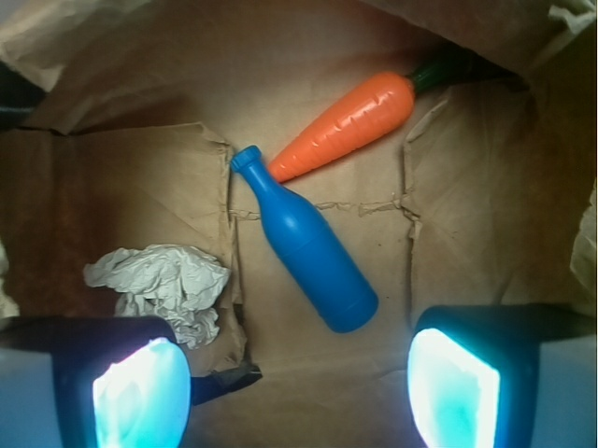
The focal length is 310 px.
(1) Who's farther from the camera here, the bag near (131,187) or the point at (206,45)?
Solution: the bag near (131,187)
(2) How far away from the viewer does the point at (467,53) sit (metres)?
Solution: roughly 0.148 m
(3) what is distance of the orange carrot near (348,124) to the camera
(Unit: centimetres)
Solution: roughly 15.5 cm
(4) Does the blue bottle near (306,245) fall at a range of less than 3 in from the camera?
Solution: no
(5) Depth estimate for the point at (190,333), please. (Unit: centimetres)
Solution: roughly 15.0 cm
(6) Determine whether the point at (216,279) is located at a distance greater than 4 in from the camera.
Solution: yes
